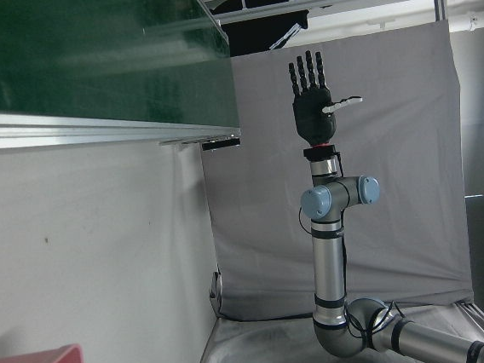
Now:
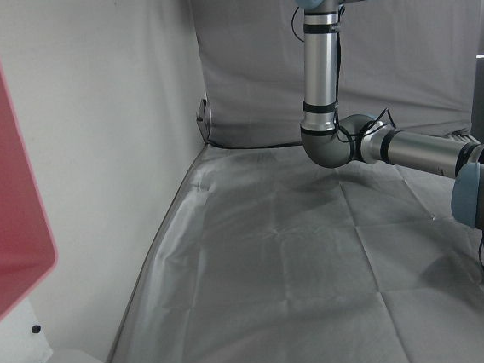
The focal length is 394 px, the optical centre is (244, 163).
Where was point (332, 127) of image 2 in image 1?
[344, 320]
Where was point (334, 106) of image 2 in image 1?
[343, 300]
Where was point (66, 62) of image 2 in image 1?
[111, 299]
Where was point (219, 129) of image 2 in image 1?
[229, 300]
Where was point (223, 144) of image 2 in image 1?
[234, 317]
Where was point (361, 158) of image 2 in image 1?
[373, 347]
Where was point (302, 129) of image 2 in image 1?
[315, 320]
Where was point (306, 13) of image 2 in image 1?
[313, 220]
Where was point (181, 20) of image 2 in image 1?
[197, 205]
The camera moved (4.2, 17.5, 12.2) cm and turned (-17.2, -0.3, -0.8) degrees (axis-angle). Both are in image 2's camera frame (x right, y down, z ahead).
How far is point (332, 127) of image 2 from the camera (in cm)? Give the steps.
Same point in image 1: (344, 320)
Lens distortion: small
With the camera's turn undone = (344, 320) rotated by (17.2, 0.3, 0.8) degrees = (338, 196)
Shift in y = 196 − 127 = 69 px
Pixels from centre = 196 − 163 = 33 px
Depth = (focal length × move down − pixels from centre × move ahead) / shift = (394 × 17.5 − 33 × 12.2) / 69 = (6895 − 402.6) / 69 = 6492.4 / 69 = 94.1 cm
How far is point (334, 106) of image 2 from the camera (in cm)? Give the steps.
Same point in image 1: (343, 300)
Lens distortion: small
With the camera's turn undone = (343, 300) rotated by (17.2, 0.3, 0.8) degrees = (339, 178)
Shift in y = 178 − 106 = 72 px
Pixels from centre = 178 − 163 = 15 px
Depth = (focal length × move down − pixels from centre × move ahead) / shift = (394 × 17.5 − 15 × 12.2) / 72 = (6895 − 183) / 72 = 6712 / 72 = 93.2 cm
